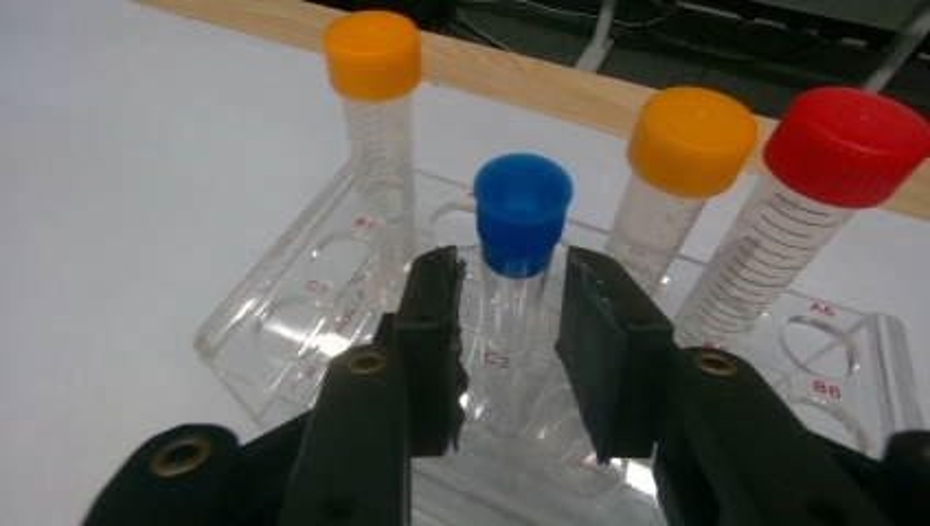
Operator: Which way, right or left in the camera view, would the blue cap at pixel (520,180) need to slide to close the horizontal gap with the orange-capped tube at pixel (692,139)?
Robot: right
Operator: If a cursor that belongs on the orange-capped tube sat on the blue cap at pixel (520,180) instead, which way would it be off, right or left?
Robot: left
